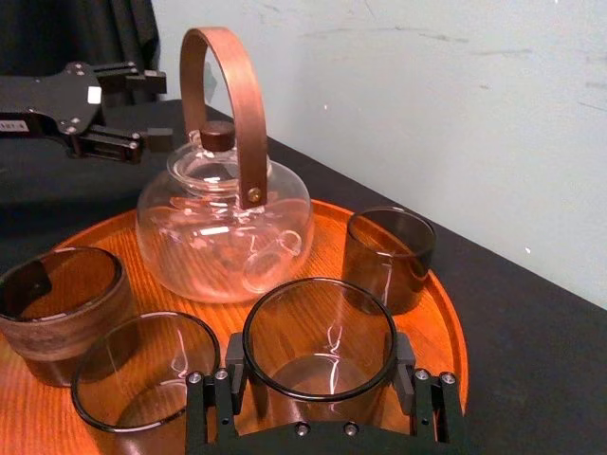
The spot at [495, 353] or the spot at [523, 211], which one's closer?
spot at [495, 353]

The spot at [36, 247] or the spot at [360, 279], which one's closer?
spot at [360, 279]

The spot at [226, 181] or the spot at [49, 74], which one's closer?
spot at [226, 181]

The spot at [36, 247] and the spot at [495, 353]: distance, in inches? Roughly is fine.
16

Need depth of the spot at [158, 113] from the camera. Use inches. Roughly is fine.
29

